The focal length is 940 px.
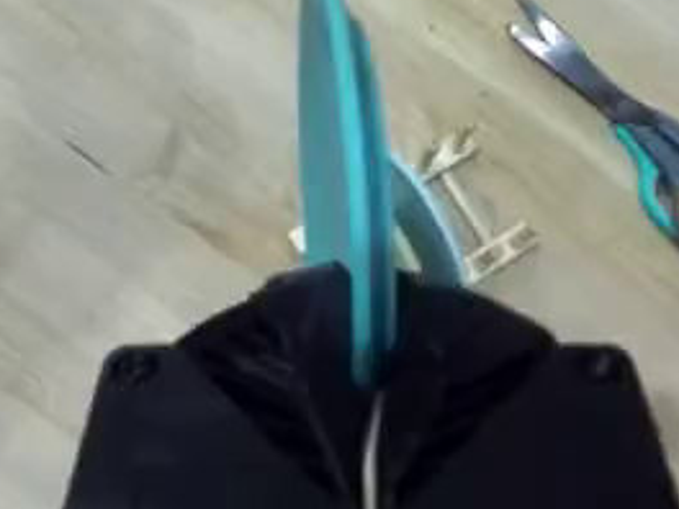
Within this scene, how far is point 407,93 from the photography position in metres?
0.586

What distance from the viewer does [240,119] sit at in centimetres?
57.9

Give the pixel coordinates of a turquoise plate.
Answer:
(348, 134)

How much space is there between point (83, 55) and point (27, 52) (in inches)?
1.34

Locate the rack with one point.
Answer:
(466, 224)

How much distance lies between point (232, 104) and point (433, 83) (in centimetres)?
12.6

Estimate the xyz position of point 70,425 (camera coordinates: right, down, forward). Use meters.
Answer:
(-0.155, 0.099, 0.550)

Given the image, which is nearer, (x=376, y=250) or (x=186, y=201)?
(x=376, y=250)

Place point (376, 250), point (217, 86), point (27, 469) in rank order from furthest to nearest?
point (217, 86) > point (27, 469) > point (376, 250)

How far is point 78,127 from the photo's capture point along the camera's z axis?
0.573 m

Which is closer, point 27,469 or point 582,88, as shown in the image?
point 27,469

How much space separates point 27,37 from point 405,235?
28.0 cm

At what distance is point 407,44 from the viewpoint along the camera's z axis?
591 millimetres

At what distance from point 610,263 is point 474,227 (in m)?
0.089

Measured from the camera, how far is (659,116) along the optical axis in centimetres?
57.4

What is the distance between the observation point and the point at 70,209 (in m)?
0.566

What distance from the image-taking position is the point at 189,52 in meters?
0.583

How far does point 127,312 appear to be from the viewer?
55.9 centimetres

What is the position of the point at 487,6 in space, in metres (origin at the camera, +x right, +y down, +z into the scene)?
(0.095, -0.160, 0.597)
